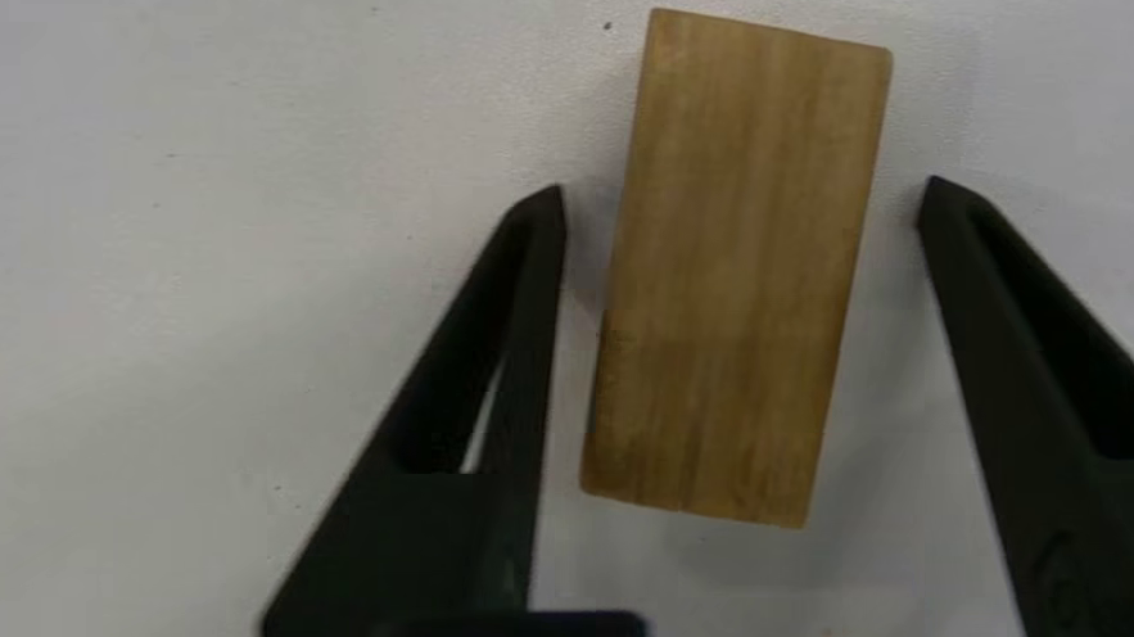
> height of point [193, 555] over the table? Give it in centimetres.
0.0
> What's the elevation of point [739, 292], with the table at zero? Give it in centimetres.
1.5
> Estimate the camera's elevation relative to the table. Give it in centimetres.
12.1
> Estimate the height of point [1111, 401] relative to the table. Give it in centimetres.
3.4
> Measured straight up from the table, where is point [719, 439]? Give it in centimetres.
1.6
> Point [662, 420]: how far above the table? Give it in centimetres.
1.6
